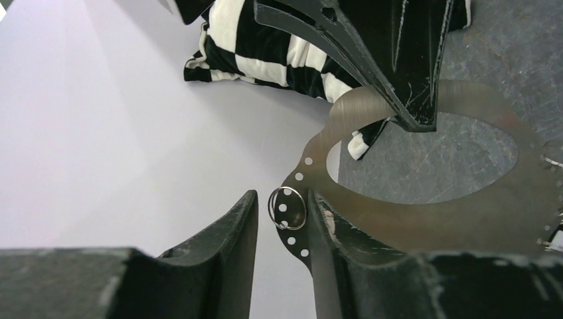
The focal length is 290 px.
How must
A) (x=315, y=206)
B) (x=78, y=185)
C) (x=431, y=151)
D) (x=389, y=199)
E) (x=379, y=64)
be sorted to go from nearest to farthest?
(x=315, y=206) < (x=379, y=64) < (x=431, y=151) < (x=389, y=199) < (x=78, y=185)

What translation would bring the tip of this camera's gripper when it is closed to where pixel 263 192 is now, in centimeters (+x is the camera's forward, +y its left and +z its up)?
(63.8, 6.1, -6.9)

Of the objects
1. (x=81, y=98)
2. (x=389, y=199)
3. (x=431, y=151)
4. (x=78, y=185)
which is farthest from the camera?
(x=81, y=98)

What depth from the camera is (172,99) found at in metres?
0.786

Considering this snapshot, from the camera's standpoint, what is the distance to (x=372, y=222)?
0.497ft

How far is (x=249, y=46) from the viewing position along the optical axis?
73.7 centimetres

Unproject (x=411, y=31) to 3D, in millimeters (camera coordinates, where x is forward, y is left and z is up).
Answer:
(150, -66, 68)

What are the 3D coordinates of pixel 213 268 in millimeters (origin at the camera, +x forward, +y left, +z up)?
(58, 15, -22)

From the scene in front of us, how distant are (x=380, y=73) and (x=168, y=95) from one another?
2.462 feet

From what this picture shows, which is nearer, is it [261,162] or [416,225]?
[416,225]

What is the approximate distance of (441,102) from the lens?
0.520 ft

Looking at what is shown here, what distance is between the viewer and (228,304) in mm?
65

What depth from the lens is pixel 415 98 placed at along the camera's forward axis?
15.1cm

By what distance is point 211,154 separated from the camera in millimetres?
773

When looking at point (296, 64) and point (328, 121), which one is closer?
point (328, 121)

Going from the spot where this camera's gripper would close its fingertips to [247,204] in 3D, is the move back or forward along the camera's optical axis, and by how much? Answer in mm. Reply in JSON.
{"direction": "back", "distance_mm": 26}

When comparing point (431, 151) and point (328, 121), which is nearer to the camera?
point (328, 121)

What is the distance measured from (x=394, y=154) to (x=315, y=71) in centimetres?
27.6

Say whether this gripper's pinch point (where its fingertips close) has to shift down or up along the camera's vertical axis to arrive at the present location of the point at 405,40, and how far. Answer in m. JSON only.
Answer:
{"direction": "up", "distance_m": 0.082}

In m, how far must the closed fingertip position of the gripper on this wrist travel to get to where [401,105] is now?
0.079

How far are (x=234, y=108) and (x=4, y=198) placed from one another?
552 millimetres

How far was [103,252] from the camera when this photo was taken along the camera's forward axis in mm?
35

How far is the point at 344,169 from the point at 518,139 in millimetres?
663

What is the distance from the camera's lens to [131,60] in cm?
78.2

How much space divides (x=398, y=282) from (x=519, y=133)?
0.565 ft

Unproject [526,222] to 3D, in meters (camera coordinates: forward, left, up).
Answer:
(0.156, -0.132, -0.034)

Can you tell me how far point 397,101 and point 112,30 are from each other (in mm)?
904
